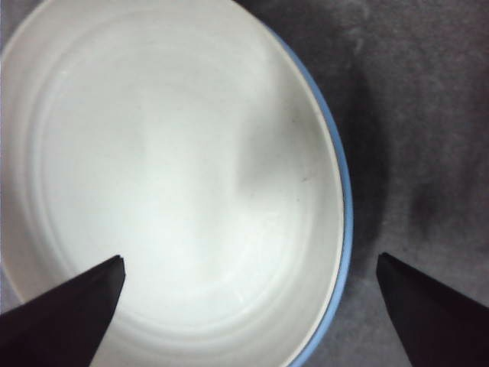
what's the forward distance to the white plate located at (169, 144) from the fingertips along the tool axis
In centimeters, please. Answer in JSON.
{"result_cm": 8}
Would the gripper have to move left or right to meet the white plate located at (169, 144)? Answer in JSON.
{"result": "left"}
